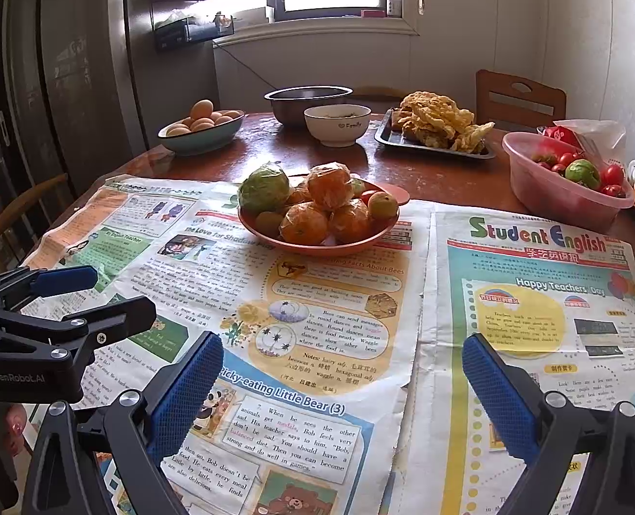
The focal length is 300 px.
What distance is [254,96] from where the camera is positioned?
121.0cm

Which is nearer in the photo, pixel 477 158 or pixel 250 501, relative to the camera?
pixel 250 501

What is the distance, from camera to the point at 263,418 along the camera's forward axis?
0.509 ft

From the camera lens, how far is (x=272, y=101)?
0.544 metres

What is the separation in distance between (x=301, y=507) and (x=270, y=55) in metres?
1.424

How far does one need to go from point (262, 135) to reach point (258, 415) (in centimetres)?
53.6

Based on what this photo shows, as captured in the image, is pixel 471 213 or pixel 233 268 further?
pixel 471 213

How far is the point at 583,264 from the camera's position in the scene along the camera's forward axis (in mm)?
220

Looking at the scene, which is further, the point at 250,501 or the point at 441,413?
the point at 441,413

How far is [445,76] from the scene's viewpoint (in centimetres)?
102.5

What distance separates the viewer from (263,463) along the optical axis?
5.23 inches

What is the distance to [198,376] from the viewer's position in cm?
9.1

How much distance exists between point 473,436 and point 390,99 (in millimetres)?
1280

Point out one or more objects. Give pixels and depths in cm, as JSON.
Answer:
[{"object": "wrapped green fruit", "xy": [264, 189], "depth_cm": 26.2}, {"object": "white bowl", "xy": [338, 126], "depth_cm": 43.2}, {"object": "pink plate", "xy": [388, 225], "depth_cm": 24.9}, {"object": "steel bowl", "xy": [309, 101], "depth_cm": 50.9}]

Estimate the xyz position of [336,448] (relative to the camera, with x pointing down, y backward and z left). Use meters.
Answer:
(0.104, -0.138, -0.008)

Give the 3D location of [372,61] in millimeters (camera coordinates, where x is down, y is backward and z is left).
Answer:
(-833, -1057, -217)

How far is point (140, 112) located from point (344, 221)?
0.904 m

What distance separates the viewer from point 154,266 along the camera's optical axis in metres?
0.265
